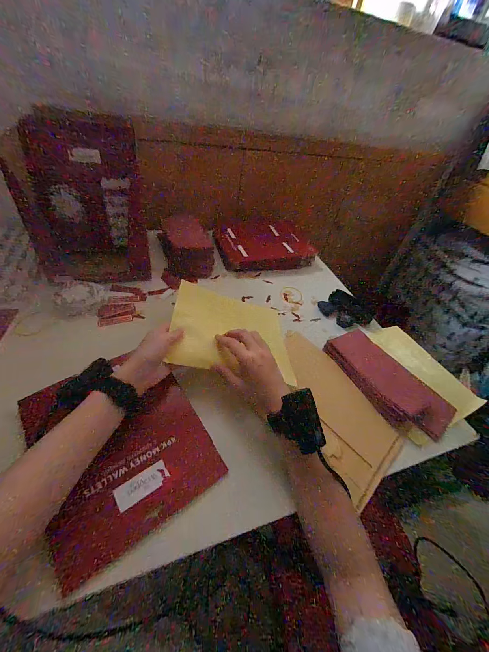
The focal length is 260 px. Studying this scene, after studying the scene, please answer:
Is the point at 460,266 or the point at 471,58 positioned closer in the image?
the point at 471,58

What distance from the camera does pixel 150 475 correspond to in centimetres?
32.1

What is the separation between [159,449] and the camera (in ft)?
1.11

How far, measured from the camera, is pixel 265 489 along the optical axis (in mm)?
329

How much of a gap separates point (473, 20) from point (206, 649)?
57.57 inches

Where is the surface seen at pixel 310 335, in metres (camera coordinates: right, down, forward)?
(0.140, 0.020, 0.547)

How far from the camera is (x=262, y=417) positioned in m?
0.37

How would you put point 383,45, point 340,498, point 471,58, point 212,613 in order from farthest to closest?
1. point 471,58
2. point 383,45
3. point 340,498
4. point 212,613

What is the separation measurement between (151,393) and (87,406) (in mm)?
77

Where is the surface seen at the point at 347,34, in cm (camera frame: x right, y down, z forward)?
(24.6, -69.9, 62.1)

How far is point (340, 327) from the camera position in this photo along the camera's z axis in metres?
0.58

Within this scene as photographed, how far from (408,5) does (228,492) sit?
3.805ft

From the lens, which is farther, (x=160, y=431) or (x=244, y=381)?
(x=244, y=381)

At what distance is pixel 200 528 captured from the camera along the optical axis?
0.30 meters

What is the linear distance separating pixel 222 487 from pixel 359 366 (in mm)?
323

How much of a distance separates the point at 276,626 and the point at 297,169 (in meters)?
0.85

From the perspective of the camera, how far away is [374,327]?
0.60 metres

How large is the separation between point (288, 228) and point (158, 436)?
0.61 metres

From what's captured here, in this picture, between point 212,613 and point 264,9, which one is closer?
point 212,613

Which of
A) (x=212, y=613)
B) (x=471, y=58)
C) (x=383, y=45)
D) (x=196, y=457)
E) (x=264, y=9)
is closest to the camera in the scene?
(x=212, y=613)

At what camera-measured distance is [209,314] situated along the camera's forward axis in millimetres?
499

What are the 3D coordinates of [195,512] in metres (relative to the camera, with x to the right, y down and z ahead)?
(-0.059, 0.224, 0.311)

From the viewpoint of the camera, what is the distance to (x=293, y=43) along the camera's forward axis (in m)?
0.60
